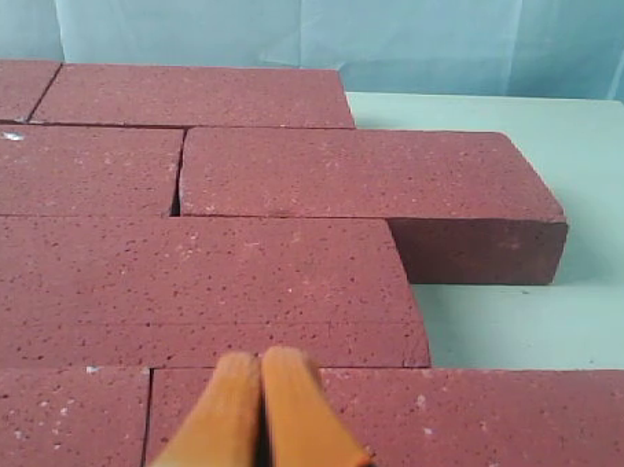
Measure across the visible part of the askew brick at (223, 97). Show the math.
True size ≈ 23.7 cm
Endpoints: (47, 93), (346, 100)
Size in pixels = sqrt((346 - 47)^2 + (100 - 93)^2) = 299 px
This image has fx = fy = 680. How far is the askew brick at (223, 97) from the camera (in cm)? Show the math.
Depth = focal length * true size / size in pixels = 680 * 23.7 / 299 = 53.9 cm
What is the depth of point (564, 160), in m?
0.581
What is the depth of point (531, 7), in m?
0.688
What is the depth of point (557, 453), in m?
0.268
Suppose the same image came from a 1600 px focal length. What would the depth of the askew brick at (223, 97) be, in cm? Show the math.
Depth = focal length * true size / size in pixels = 1600 * 23.7 / 299 = 126.8 cm
